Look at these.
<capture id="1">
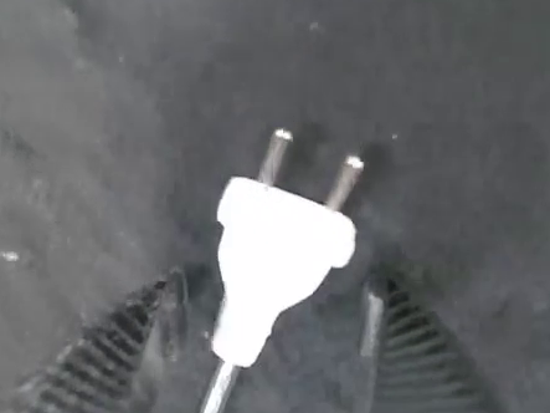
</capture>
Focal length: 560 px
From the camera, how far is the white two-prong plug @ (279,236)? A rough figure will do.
About 11 cm.
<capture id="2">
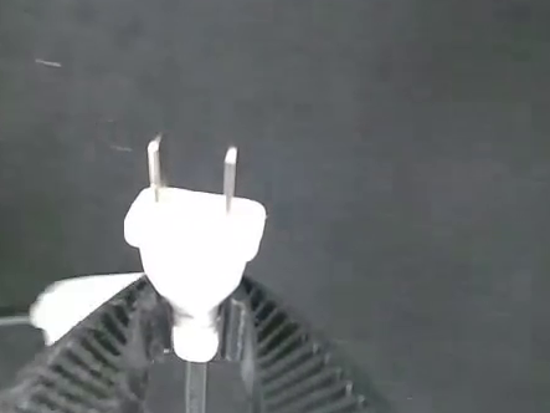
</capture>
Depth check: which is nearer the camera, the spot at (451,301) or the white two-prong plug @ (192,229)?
The white two-prong plug @ (192,229).
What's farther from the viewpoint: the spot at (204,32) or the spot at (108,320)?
The spot at (204,32).
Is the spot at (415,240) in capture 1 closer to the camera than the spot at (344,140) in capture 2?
Yes.
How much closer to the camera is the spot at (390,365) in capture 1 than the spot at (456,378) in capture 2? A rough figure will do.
16 cm.
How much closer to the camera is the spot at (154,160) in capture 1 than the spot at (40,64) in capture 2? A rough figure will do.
11 cm.
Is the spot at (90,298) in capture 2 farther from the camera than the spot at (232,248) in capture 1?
Yes.
